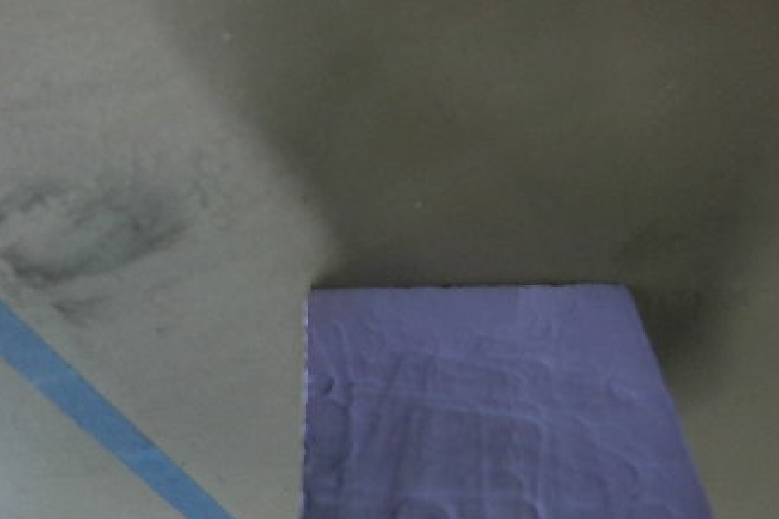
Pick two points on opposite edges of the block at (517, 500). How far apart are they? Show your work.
Real size ≈ 6.0 cm
Edge pixels: (304, 504), (704, 497)
Apparent size = √((704 − 304)² + (504 − 497)²) = 400 px
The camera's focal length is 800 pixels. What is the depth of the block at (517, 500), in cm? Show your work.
Distance = focal length × real size / apparent size = 800 × 6.0 / 400 = 12.0 cm
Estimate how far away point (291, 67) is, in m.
0.12
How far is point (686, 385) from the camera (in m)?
0.18
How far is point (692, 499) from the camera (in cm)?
12.0
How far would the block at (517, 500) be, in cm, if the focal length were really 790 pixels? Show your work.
Distance = focal length × real size / apparent size = 790 × 6.0 / 400 = 11.8 cm
